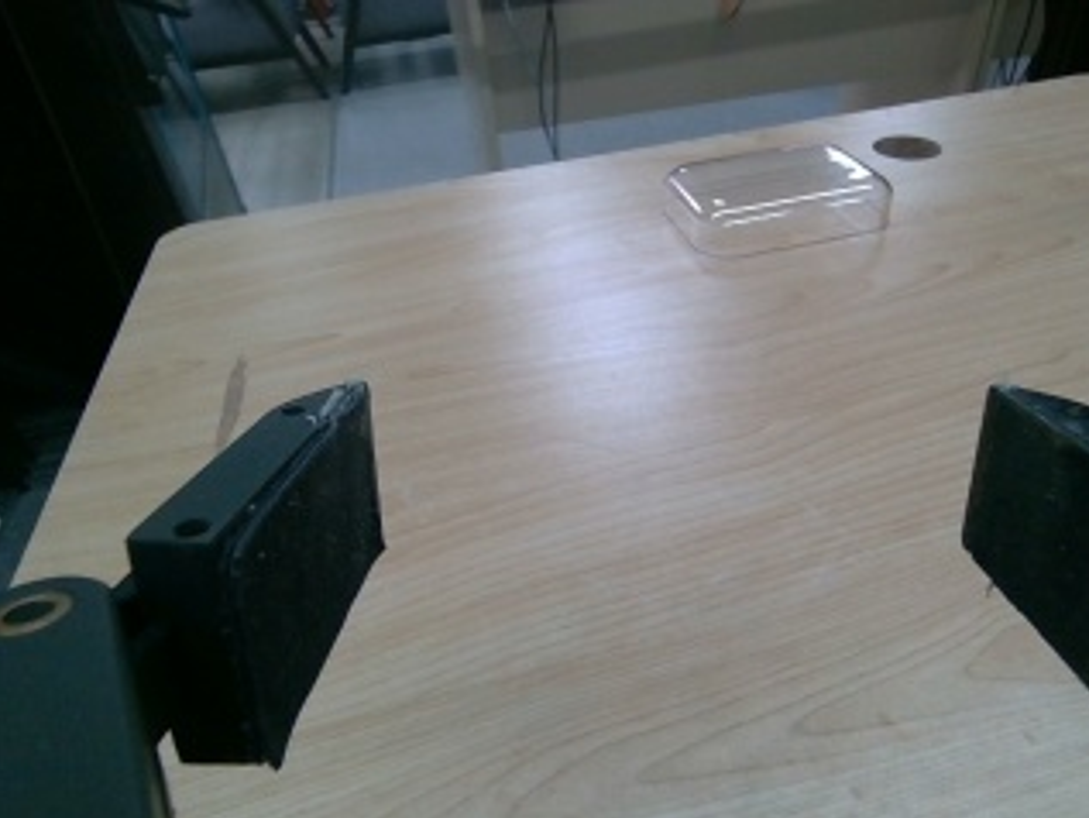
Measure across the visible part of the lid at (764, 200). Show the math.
True size ≈ 13.9 cm
Endpoints: (672, 217), (885, 179)
Size in pixels = √((885 - 672)² + (217 - 179)²) = 216 px
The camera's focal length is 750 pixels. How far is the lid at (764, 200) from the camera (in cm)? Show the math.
Depth = focal length × true size / size in pixels = 750 × 13.9 / 216 = 48.3 cm
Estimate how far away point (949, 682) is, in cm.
23.6
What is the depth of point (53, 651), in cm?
5.8
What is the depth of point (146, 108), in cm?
129.1
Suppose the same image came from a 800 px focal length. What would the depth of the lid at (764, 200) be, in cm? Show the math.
Depth = focal length × true size / size in pixels = 800 × 13.9 / 216 = 51.5 cm
